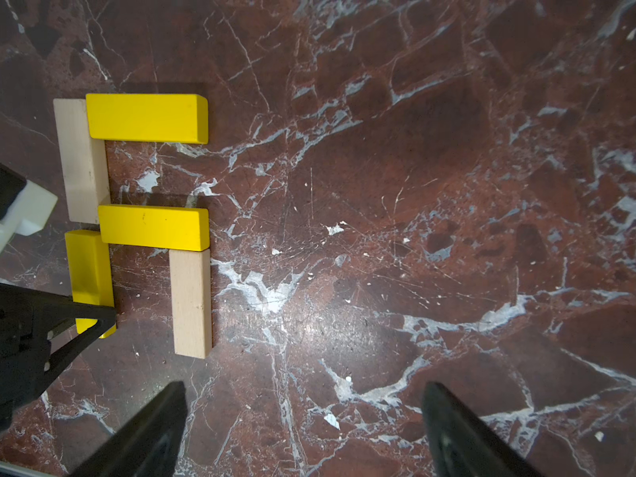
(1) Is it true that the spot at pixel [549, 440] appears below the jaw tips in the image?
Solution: Yes.
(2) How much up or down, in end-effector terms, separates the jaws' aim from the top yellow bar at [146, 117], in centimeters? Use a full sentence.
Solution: In the gripper's frame, the top yellow bar at [146, 117] sits relative to its pointing line, up or down, at 7.5 cm up.
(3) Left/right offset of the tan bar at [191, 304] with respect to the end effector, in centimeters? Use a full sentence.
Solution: Laterally, the tan bar at [191, 304] lies away from the gripper tips by 9.4 cm left.
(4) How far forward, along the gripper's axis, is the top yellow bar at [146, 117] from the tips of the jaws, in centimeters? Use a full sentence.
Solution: Depth-wise, along the approach, the top yellow bar at [146, 117] lies in front of the fingers by 14.8 cm.
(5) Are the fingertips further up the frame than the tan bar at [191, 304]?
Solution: No.
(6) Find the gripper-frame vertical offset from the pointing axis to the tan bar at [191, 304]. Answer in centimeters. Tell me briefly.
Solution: Go 5.7 cm down.
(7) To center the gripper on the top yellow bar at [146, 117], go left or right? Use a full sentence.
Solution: To center on the top yellow bar at [146, 117], the arm must translate left.
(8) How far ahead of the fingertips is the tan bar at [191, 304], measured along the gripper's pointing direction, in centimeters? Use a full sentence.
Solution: Along where the gripper points, the separation between its tips and the tan bar at [191, 304] is 11.3 cm.
